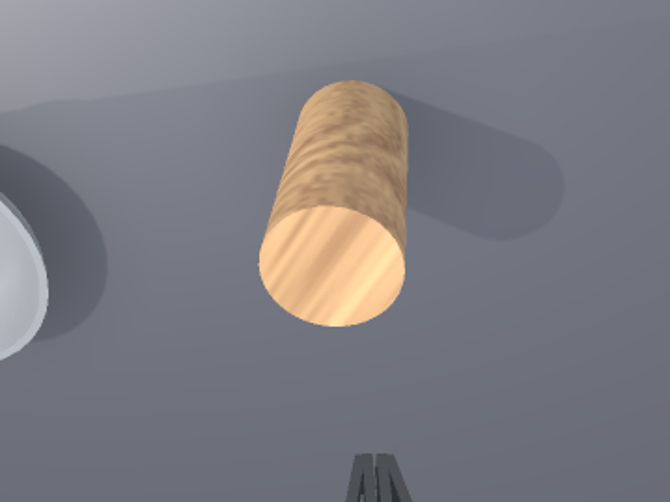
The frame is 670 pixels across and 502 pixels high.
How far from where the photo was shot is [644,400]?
336 millimetres

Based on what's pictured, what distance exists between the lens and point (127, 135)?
0.290 metres

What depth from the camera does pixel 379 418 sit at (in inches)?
13.98

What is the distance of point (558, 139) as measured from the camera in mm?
276

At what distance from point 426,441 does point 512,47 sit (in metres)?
0.176

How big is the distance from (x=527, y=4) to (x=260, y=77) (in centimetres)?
8.8

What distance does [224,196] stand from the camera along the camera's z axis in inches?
11.83

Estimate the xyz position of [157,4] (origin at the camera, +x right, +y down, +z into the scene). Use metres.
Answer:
(-0.057, -0.079, 0.262)

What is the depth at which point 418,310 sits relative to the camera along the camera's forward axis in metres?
0.322

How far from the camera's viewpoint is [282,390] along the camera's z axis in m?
0.351

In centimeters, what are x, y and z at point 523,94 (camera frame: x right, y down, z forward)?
(6.1, -5.1, 26.8)

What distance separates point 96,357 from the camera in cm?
35.0
